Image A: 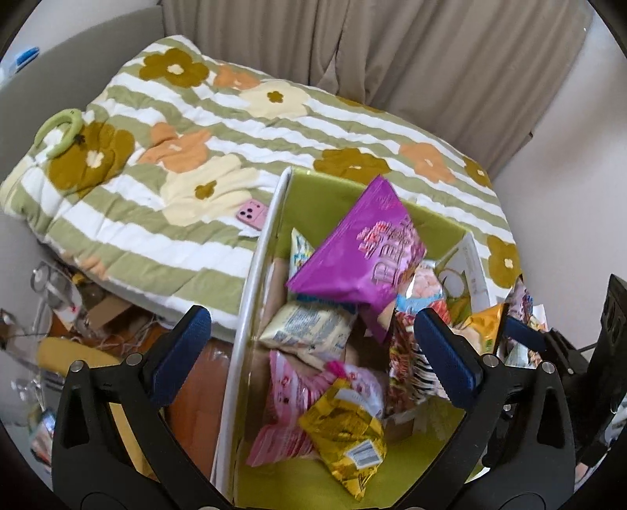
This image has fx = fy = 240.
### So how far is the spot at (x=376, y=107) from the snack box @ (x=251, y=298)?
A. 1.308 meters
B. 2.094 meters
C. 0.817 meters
A

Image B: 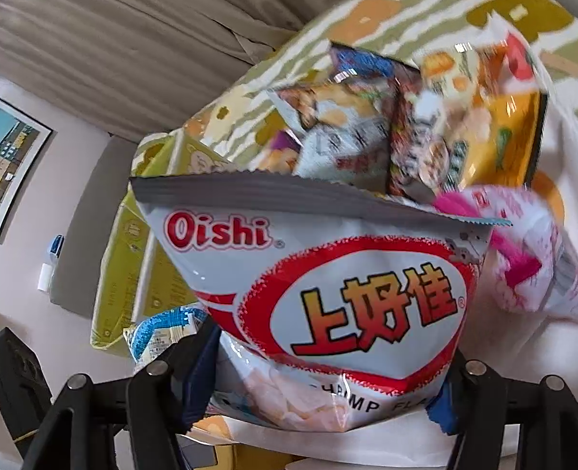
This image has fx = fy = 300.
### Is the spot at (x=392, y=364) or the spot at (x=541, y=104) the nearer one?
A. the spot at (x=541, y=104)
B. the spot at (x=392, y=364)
B

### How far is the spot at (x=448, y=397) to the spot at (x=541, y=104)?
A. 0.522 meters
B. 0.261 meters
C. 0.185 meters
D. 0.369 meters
C

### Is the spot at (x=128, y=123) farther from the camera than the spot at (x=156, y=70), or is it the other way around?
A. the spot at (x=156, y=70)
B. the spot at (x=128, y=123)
B

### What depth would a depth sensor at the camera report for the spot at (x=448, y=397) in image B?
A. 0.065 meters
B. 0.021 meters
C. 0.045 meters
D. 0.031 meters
A

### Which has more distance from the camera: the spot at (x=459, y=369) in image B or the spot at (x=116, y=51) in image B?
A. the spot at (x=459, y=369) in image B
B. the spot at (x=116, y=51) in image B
B

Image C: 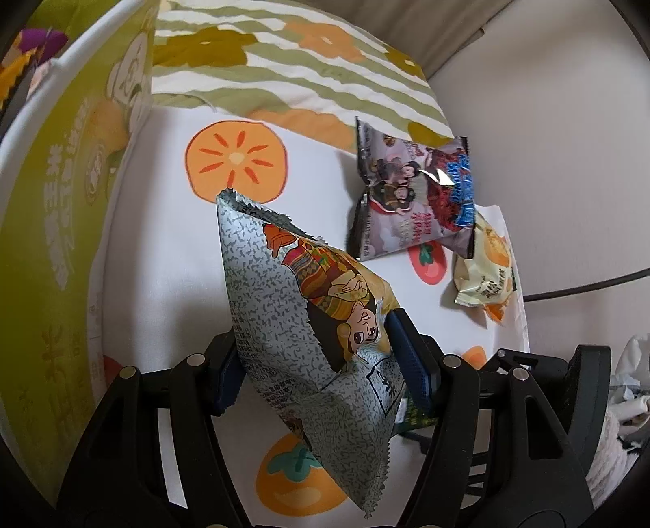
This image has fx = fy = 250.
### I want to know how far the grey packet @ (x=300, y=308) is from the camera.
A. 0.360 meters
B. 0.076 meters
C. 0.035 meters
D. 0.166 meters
B

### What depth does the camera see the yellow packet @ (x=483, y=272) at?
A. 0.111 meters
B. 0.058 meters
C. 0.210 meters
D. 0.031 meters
C

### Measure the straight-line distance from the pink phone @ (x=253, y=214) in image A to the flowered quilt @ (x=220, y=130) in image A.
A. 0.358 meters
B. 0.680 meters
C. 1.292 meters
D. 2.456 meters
A

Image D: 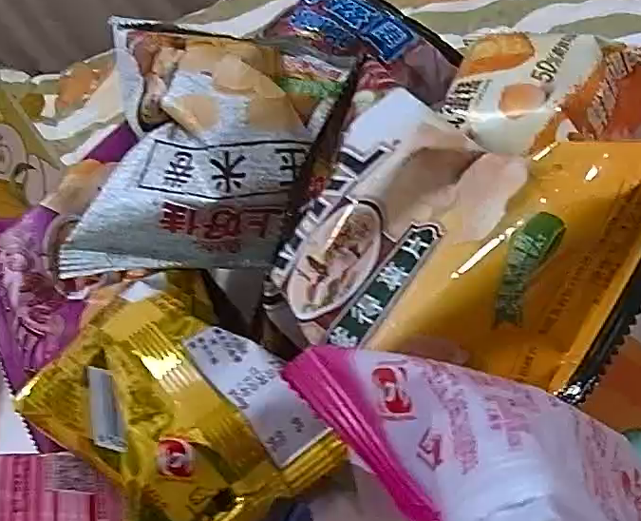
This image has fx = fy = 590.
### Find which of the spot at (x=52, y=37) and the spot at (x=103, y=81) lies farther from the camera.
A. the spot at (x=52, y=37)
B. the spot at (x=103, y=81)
A

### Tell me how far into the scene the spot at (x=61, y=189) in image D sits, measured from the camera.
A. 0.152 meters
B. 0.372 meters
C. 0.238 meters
C

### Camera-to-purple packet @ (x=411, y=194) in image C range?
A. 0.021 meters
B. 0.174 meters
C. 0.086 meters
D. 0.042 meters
B

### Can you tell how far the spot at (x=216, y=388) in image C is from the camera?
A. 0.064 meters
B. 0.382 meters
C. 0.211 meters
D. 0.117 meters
A

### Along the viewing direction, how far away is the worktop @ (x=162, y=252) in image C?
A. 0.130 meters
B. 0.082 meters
A

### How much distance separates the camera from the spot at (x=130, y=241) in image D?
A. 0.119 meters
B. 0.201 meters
B

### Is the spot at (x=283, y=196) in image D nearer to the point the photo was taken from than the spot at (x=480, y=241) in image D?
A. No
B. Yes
A

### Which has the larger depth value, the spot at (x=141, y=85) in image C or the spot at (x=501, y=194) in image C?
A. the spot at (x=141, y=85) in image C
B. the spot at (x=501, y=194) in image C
B

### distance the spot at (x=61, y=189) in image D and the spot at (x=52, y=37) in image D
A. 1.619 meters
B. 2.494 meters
A

